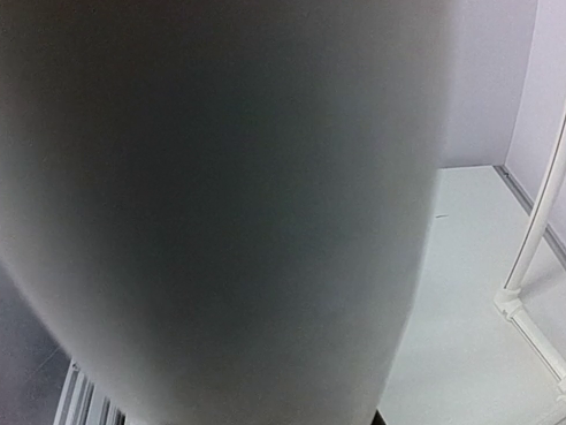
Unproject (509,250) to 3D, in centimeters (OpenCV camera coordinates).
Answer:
(39.5, 7.1, 61.7)

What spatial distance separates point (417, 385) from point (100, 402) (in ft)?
1.346

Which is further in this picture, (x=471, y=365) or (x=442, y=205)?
(x=442, y=205)

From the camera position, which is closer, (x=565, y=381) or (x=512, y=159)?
(x=565, y=381)

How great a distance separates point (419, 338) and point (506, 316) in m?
0.146

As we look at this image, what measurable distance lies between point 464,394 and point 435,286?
184mm

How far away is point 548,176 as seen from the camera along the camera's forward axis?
1.274 feet

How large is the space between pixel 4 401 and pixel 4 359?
0.076 metres

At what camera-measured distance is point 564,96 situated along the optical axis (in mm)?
598

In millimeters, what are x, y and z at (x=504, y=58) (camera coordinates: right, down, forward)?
(465, -318, 698)

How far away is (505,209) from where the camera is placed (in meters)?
0.700

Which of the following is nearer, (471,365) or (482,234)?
(471,365)

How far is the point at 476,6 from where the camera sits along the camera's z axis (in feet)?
2.062

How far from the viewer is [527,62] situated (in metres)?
0.702

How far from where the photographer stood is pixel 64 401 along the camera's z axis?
0.443 metres

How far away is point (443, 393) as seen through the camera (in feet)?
1.456

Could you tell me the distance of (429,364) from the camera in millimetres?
478
